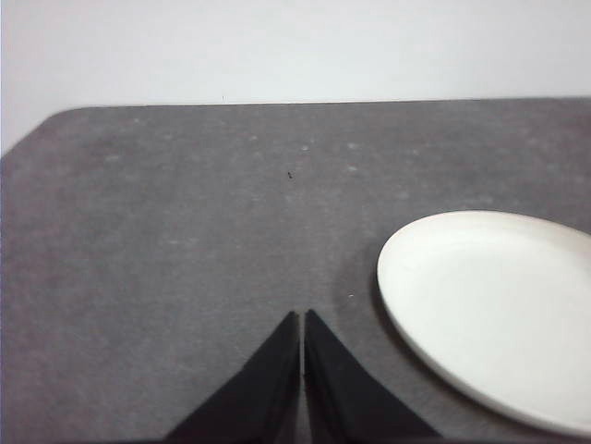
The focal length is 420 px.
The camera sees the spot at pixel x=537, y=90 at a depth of 77 cm.
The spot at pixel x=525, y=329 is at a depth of 28 cm.
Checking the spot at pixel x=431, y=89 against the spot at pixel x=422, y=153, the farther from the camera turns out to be the spot at pixel x=431, y=89.
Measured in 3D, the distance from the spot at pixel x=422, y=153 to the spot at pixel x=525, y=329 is 31 cm.
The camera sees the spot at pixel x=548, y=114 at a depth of 70 cm.
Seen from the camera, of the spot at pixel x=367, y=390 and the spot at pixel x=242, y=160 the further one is the spot at pixel x=242, y=160.
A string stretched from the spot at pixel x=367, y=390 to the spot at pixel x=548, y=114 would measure 76 cm.
